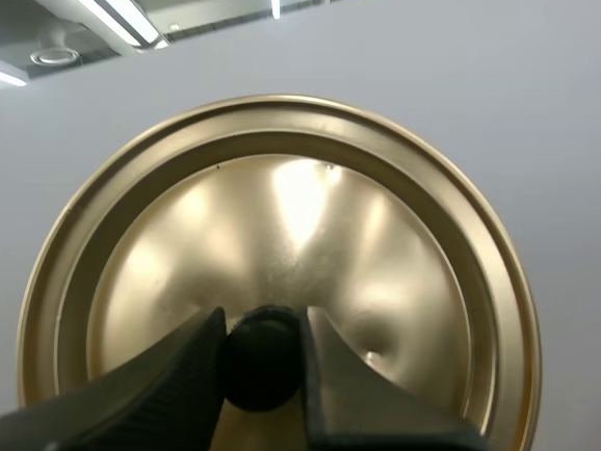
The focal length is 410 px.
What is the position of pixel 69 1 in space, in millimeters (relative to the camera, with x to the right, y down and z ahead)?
(-1633, -1584, 2834)

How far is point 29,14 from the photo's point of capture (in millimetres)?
3037

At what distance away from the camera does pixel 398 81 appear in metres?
0.377

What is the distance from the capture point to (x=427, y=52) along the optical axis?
14.83 inches

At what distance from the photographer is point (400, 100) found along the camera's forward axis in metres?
0.376

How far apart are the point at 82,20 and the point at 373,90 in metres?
3.614

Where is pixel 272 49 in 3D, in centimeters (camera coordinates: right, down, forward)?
(-2.6, -16.8, 38.2)

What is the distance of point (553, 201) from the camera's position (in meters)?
0.371

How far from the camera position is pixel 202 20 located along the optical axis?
127.55 inches

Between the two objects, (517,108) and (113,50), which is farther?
(113,50)

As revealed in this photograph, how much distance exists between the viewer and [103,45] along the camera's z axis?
3.075 metres

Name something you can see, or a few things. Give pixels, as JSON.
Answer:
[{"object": "gold lid", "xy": [310, 222]}]

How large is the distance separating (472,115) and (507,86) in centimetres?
4.4

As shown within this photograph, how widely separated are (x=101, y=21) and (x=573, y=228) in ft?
11.658

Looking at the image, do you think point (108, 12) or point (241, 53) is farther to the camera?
point (108, 12)

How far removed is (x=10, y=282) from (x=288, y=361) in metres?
0.369

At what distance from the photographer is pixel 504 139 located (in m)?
0.376

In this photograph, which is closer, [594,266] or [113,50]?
[594,266]
